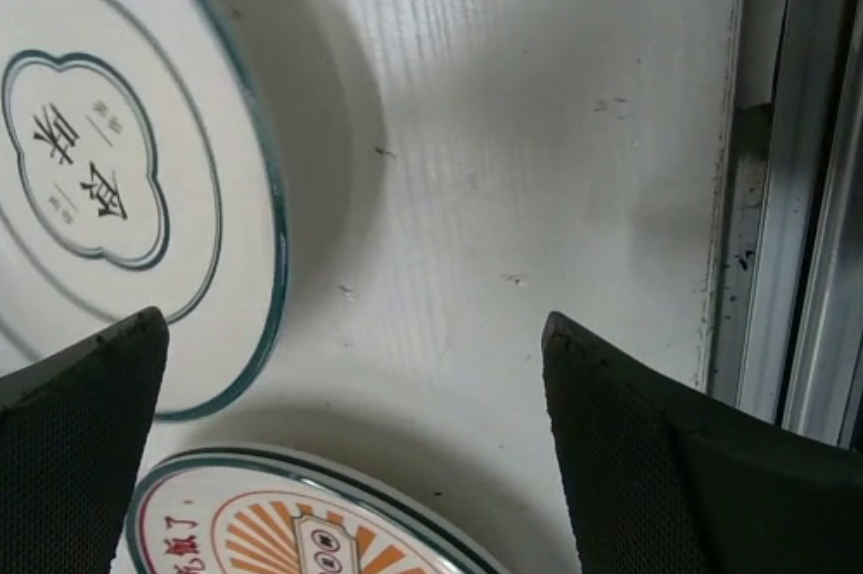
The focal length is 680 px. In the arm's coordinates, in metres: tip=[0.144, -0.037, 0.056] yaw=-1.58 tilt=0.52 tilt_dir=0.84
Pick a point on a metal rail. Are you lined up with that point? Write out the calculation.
Metal rail: at (815, 175)
Going straight down, the gripper lands at: (433, 224)
Gap right in the picture: about 0.086 m
Gap up in the picture: about 0.031 m
Picture right, in the arm's axes = (cos(yaw), sin(yaw)) = (cos(-1.58), sin(-1.58)) = (-0.009, -1.000)
Picture up, in the arm's axes = (-sin(yaw), cos(yaw)) = (1.000, -0.009)
Move = gap right * picture right + gap up * picture up = 0.086 * (-0.009, -1.000) + 0.031 * (1.000, -0.009) = (0.030, -0.086) m
Goal = tip + move = (0.144, -0.037) + (0.030, -0.086) = (0.174, -0.123) m
Distance to move = sqrt(0.030^2 + (-0.086)^2) = 0.091 m
Lined up (within 0.02 m)? 0.091 >= 0.02, so no
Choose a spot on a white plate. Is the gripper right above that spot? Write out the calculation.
White plate: at (71, 140)
Going straight down, the gripper lands at: (433, 224)
Gap right in the picture: about -0.131 m
Gap up in the picture: about 0.004 m
Picture right, in the arm's axes = (cos(yaw), sin(yaw)) = (cos(-1.58), sin(-1.58)) = (-0.009, -1.000)
Picture up, in the arm's axes = (-sin(yaw), cos(yaw)) = (1.000, -0.009)
Move = gap right * picture right + gap up * picture up = -0.131 * (-0.009, -1.000) + 0.004 * (1.000, -0.009) = (0.005, 0.131) m
Goal = tip + move = (0.144, -0.037) + (0.005, 0.131) = (0.149, 0.094) m
Distance to move = sqrt(0.005^2 + 0.131^2) = 0.131 m
Lined up (within 0.02 m)? 0.131 >= 0.02, so no
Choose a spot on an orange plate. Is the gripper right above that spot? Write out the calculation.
Orange plate: at (331, 573)
Going straight down, the gripper lands at: (433, 224)
Gap right in the picture: about -0.034 m
Gap up in the picture: about -0.171 m
Picture right, in the arm's axes = (cos(yaw), sin(yaw)) = (cos(-1.58), sin(-1.58)) = (-0.009, -1.000)
Picture up, in the arm's axes = (-sin(yaw), cos(yaw)) = (1.000, -0.009)
Move = gap right * picture right + gap up * picture up = -0.034 * (-0.009, -1.000) + (-0.171) * (1.000, -0.009) = (-0.171, 0.036) m
Goal = tip + move = (0.144, -0.037) + (-0.171, 0.036) = (-0.027, -0.001) m
Distance to move = sqrt((-0.171)^2 + 0.036^2) = 0.175 m
Lined up (within 0.02 m)? 0.175 >= 0.02, so no
